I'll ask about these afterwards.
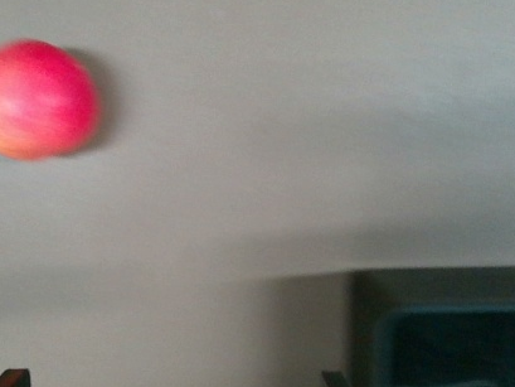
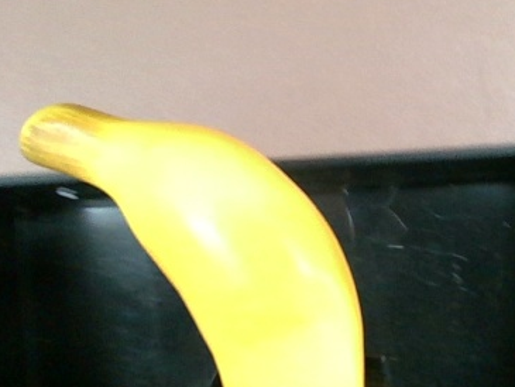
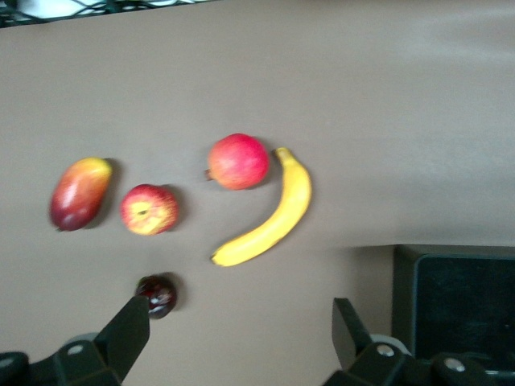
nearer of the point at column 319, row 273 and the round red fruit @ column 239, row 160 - The round red fruit @ column 239, row 160
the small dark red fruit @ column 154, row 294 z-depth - 0.433m
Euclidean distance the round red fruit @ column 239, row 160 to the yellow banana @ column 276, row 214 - 0.092m
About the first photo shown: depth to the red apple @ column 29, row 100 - 0.273m
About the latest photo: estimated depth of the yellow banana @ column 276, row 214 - 0.426m
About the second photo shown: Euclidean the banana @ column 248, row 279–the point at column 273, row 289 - 0.006m
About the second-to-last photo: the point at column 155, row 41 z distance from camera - 0.315m
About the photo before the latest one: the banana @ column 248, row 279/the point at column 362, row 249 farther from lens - The point at column 362, row 249
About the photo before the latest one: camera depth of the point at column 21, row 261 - 0.327m
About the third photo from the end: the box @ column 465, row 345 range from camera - 0.380m
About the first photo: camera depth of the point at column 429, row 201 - 0.366m
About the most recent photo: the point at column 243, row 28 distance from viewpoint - 0.450m
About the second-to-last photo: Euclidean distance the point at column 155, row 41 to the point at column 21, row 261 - 0.145m
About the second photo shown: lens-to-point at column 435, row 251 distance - 0.288m
